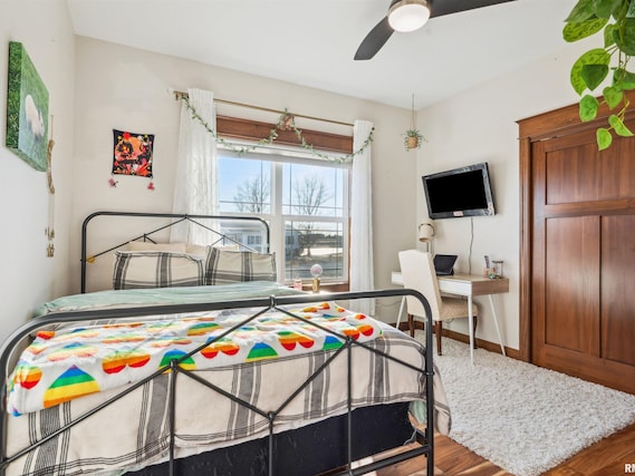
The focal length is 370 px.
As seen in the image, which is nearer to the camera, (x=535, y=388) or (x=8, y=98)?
(x=8, y=98)

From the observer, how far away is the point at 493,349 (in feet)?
11.4

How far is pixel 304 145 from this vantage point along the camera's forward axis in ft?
11.9

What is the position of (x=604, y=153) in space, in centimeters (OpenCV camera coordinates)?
(209, -62, 278)

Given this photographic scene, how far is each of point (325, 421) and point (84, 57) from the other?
3.08m

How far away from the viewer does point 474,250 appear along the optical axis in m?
3.72

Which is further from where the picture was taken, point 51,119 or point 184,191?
point 184,191

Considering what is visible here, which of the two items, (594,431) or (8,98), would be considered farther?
(594,431)

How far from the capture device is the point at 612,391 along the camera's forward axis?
8.58ft

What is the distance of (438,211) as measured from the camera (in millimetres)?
4030

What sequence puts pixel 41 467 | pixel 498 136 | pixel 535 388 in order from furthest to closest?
pixel 498 136 → pixel 535 388 → pixel 41 467

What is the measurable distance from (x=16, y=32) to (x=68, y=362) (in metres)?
1.37

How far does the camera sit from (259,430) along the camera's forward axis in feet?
3.73

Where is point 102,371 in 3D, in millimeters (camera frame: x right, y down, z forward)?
(-563, 350, 941)

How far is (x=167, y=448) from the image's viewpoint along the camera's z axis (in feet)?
3.33

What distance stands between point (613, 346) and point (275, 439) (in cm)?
269

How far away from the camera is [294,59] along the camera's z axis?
313 centimetres

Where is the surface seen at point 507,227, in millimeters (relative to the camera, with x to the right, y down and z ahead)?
(1720, -91, 3417)

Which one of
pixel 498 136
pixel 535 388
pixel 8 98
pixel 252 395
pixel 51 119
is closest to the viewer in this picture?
pixel 252 395

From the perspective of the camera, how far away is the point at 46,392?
86 cm

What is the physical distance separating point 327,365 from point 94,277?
225cm

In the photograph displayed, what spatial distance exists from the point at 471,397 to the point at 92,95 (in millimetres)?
3503

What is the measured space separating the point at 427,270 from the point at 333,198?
51.7 inches
